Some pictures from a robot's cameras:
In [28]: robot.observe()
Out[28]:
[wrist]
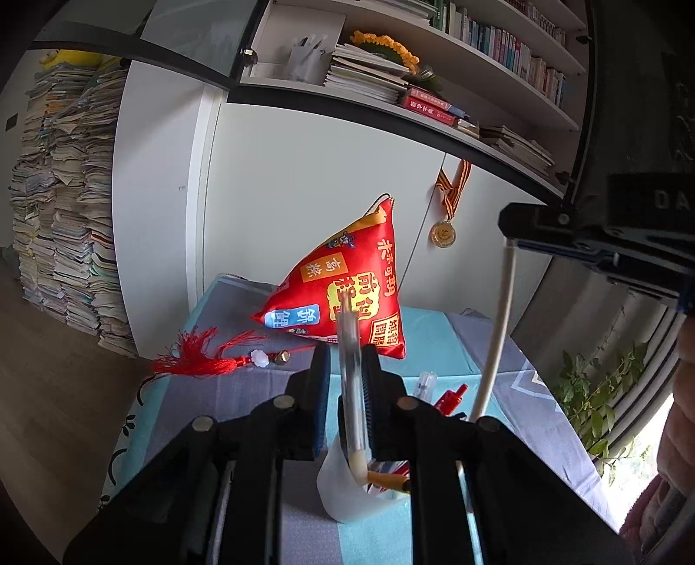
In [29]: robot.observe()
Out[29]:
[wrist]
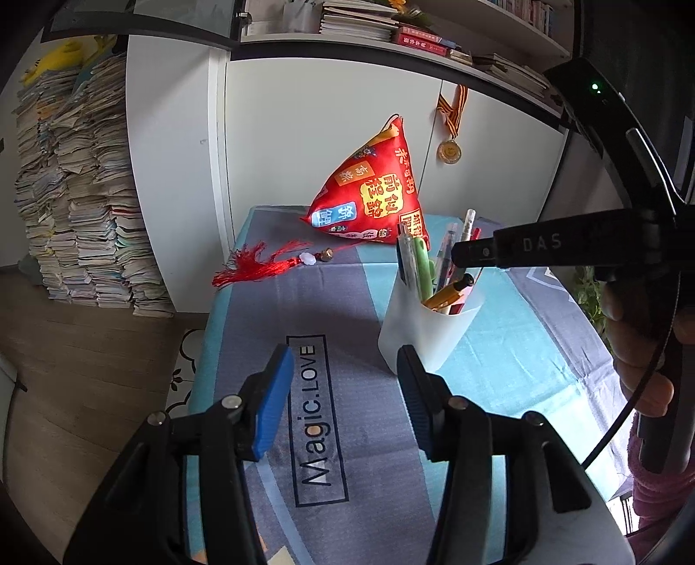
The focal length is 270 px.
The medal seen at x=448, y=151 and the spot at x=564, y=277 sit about 24.8 inches from each other.
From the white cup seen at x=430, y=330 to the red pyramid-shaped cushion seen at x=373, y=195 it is 8.1 inches.
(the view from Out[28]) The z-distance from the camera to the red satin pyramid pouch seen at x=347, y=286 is 11.3 inches.
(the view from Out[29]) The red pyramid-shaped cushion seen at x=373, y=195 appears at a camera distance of 12.9 inches.
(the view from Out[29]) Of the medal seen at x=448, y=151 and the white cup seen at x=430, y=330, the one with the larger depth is the medal.
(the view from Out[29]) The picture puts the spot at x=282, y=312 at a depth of 11.1 inches.
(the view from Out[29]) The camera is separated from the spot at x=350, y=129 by 22.4 inches.
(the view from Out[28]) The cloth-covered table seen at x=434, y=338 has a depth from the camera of 16.7 inches.
